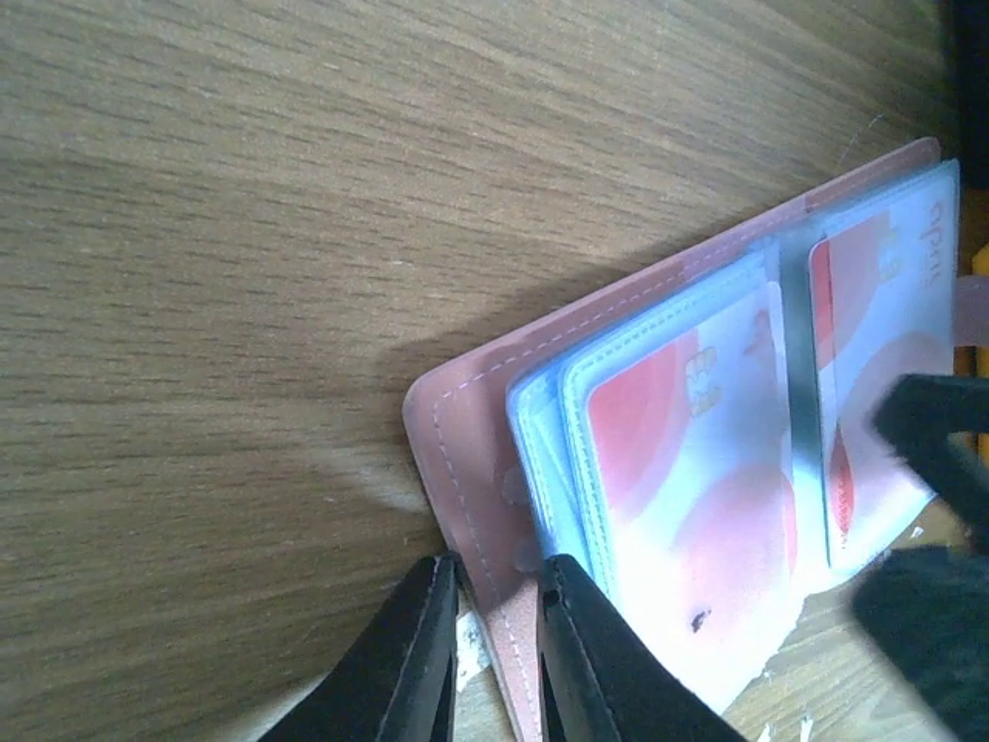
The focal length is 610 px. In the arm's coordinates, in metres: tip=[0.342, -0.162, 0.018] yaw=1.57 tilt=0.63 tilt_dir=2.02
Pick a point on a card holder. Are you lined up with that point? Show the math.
Card holder: at (465, 447)
Spot straight below the gripper: (484, 585)
Error right in the image ≈ -0.003 m
Error up in the image ≈ 0.024 m
Image right, in the arm's axes = (cos(yaw), sin(yaw)) = (cos(1.57), sin(1.57)) = (0.001, 1.000)
Image up, in the arm's axes = (-sin(yaw), cos(yaw)) = (-1.000, 0.001)
Move = error right × image right + error up × image up = -0.003 × (0.001, 1.000) + 0.024 × (-1.000, 0.001) = (-0.024, -0.003) m
New position = tip + move = (0.342, -0.162) + (-0.024, -0.003) = (0.318, -0.165) m
Distance to move = √((-0.024)² + (-0.003)²) = 0.024 m
Lined up (within 0.02 m)? 0.024 ≥ 0.02, so no
